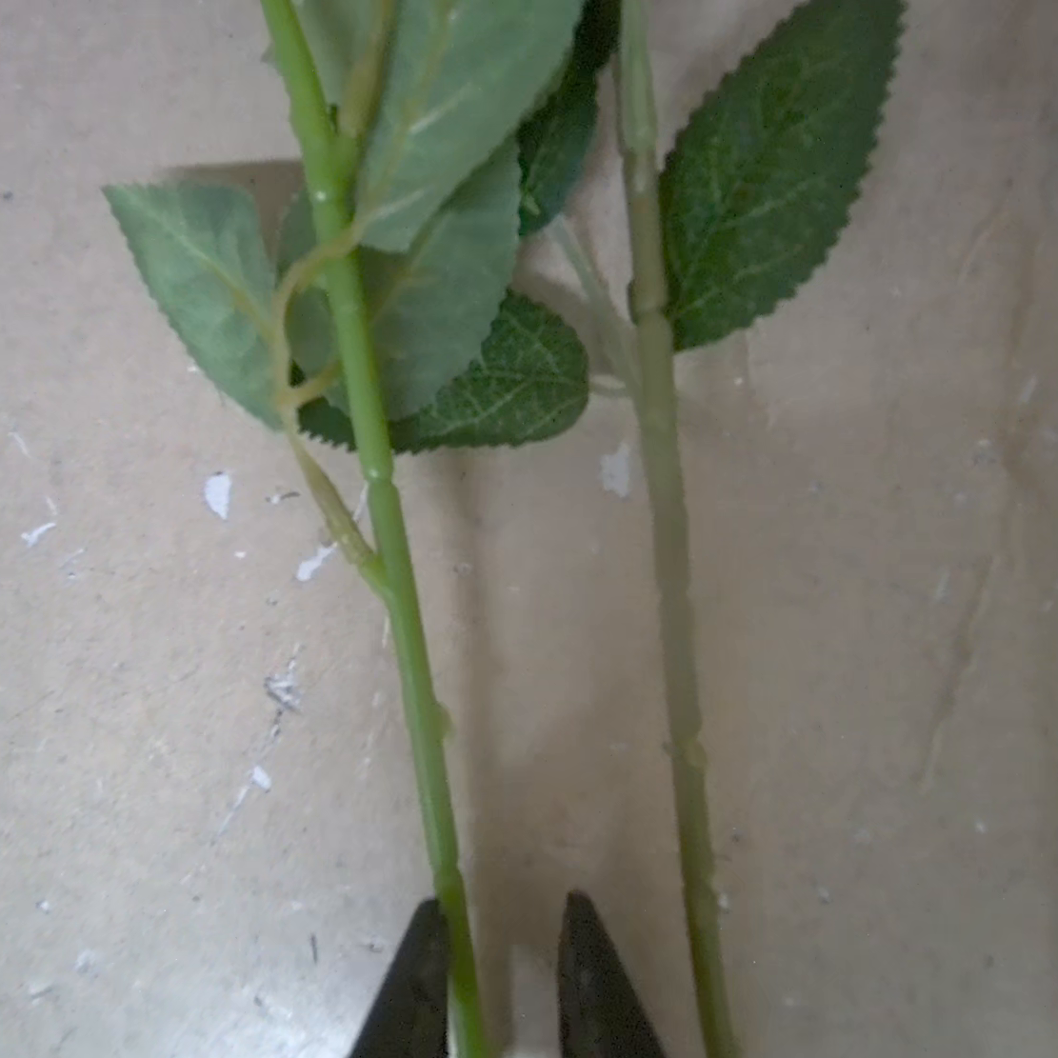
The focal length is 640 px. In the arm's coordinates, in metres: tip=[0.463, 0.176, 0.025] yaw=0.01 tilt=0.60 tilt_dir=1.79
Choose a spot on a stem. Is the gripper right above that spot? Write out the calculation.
Stem: pixel (323, 156)
Going straight down, the gripper lands at: (512, 910)
Error right in the picture ~ -0.024 m
Error up in the picture ~ 0.103 m
Picture right, in the arm's axes = (cos(yaw), sin(yaw)) = (cos(0.01), sin(0.01)) = (1.000, 0.010)
Picture up, in the arm's axes = (-sin(yaw), cos(yaw)) = (-0.010, 1.000)
Move = error right * picture right + error up * picture up = -0.024 * (1.000, 0.010) + 0.103 * (-0.010, 1.000) = (-0.025, 0.103) m
Target = tip + move = (0.463, 0.176) + (-0.025, 0.103) = (0.438, 0.279) m
Length of the move = sqrt((-0.025)**2 + 0.103**2) = 0.106 m
Lined up (within 0.02 m)? 0.106 >= 0.02, so no
